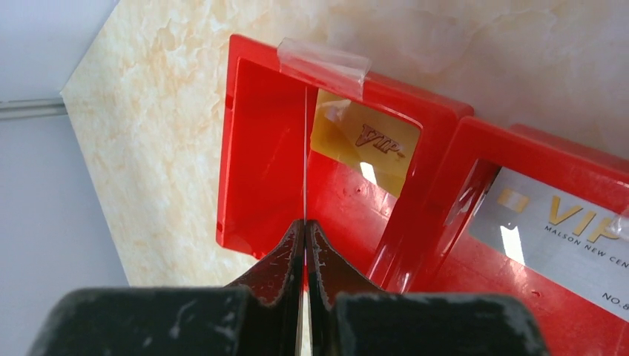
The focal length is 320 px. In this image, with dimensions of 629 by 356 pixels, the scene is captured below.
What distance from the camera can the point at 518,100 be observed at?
6.23 inches

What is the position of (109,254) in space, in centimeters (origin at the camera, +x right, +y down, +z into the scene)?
(-47.3, 17.0, 73.1)

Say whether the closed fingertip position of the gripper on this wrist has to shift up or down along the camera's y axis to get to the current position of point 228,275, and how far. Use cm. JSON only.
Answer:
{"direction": "down", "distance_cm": 9.8}

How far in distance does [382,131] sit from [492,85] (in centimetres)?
6.2

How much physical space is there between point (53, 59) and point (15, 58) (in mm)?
44

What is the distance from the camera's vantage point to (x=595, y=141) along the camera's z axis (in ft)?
0.472

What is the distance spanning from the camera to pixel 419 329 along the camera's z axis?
3.1 cm

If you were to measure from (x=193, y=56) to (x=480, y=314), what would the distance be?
351mm

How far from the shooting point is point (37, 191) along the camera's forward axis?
0.650 metres

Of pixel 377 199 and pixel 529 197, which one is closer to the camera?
pixel 529 197

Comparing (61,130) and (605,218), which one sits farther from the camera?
(61,130)

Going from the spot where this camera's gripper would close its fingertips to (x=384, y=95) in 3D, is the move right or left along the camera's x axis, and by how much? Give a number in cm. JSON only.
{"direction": "right", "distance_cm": 3.0}

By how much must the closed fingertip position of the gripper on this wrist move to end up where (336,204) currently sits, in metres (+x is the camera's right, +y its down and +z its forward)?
(0.021, -0.002, 0.100)

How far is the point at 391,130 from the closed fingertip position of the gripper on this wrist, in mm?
82

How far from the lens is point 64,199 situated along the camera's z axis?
2.234ft

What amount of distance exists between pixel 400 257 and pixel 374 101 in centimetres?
6.4

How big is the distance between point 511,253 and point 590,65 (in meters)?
0.090

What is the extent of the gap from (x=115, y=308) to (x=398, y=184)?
0.182m

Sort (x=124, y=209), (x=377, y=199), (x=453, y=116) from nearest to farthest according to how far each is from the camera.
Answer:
1. (x=453, y=116)
2. (x=377, y=199)
3. (x=124, y=209)

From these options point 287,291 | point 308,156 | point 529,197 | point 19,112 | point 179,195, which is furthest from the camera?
point 19,112

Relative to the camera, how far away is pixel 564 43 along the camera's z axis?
0.142 m

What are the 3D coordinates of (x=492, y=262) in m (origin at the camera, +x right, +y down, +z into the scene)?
(0.102, 0.047, 0.183)

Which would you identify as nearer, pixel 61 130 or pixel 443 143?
pixel 443 143

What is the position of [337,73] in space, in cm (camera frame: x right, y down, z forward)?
(0.9, -4.2, 12.7)

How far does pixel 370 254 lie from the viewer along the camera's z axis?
239 mm

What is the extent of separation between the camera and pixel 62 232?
673 millimetres

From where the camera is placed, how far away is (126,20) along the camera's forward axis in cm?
39.1
